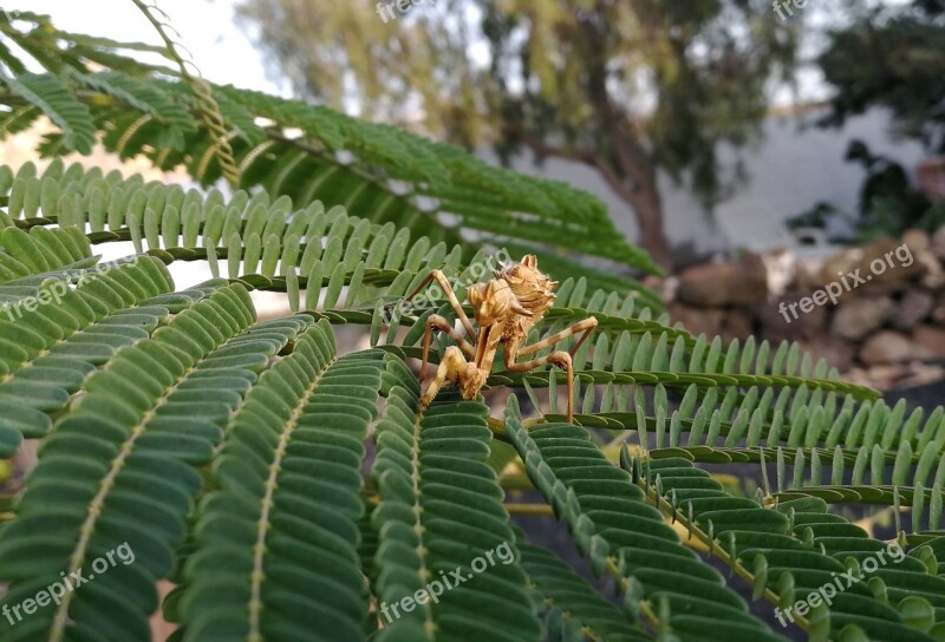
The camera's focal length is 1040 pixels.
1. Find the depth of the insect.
around 5.9in
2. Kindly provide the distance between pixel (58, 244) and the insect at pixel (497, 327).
around 2.5in
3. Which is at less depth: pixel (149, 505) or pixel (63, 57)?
pixel (149, 505)
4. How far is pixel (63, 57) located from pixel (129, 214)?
around 1.5in
